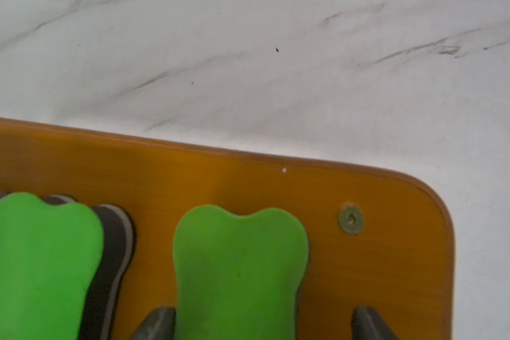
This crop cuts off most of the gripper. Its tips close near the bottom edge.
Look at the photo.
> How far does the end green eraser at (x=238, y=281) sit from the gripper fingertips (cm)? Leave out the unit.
1.5
